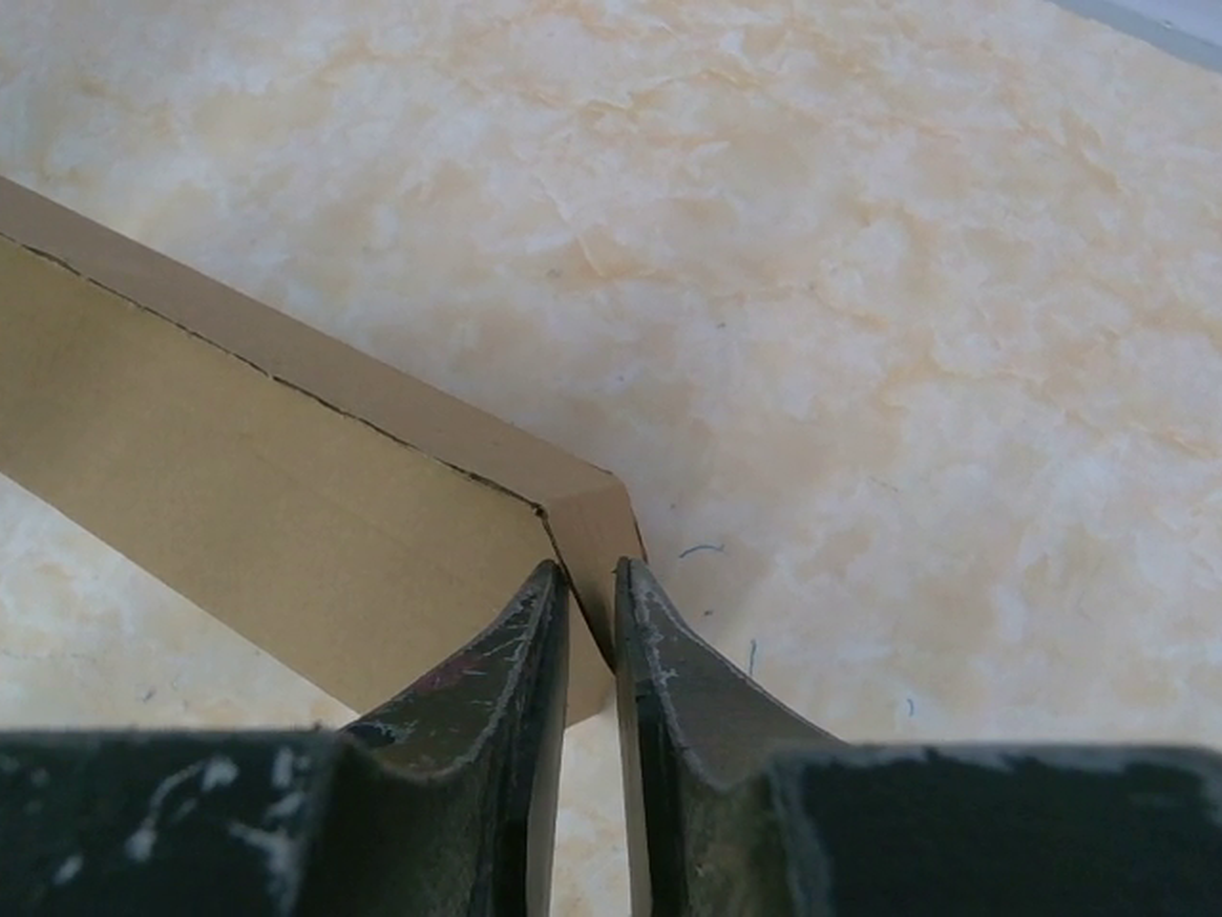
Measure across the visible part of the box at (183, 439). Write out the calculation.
Actual size ~ 7.1 cm
Edges: (127, 554), (251, 300)
Apparent size = sqrt((251 - 127)**2 + (554 - 300)**2) = 283 px
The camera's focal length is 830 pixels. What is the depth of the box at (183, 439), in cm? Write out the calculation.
Depth = focal length * actual size / apparent size = 830 * 7.1 / 283 = 20.8 cm
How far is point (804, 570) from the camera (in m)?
0.359
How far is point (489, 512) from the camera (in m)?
0.186
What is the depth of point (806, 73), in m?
0.427
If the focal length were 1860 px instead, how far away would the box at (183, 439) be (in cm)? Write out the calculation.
Depth = focal length * actual size / apparent size = 1860 * 7.1 / 283 = 46.7 cm
